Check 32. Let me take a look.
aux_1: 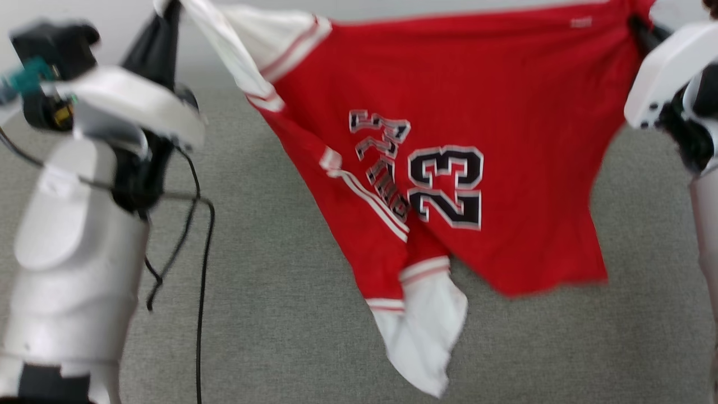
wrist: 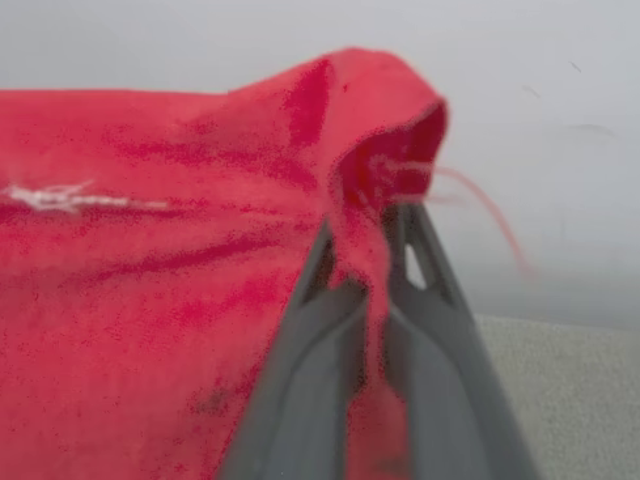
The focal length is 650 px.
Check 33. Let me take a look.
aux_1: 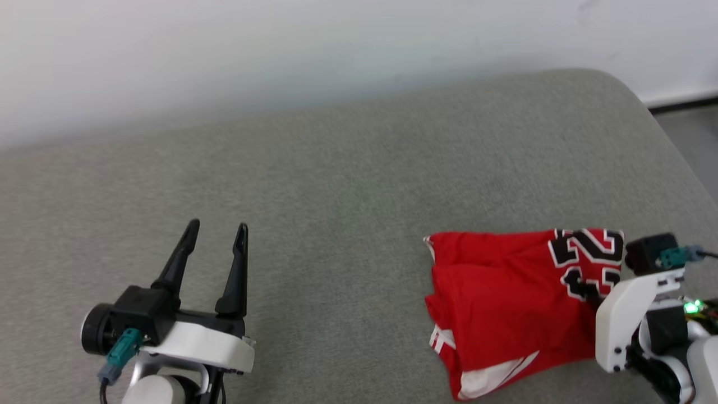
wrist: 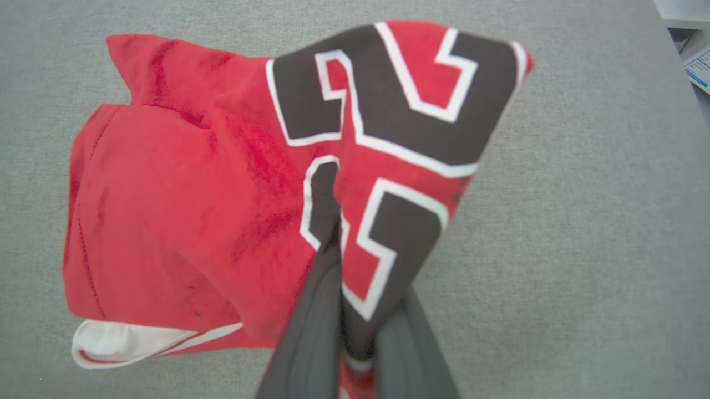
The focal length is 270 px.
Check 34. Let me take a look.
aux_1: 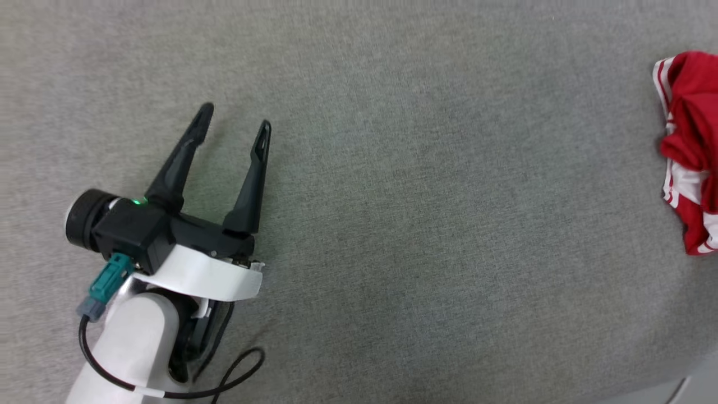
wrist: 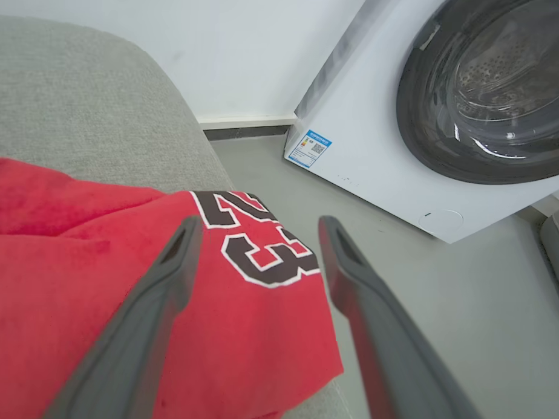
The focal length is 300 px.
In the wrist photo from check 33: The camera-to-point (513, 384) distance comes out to 15.3 cm.
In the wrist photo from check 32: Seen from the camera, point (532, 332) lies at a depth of 41.6 cm.
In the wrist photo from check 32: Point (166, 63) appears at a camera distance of 46.8 cm.
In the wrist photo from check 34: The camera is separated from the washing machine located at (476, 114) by 60.3 cm.
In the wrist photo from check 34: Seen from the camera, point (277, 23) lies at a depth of 53.8 cm.
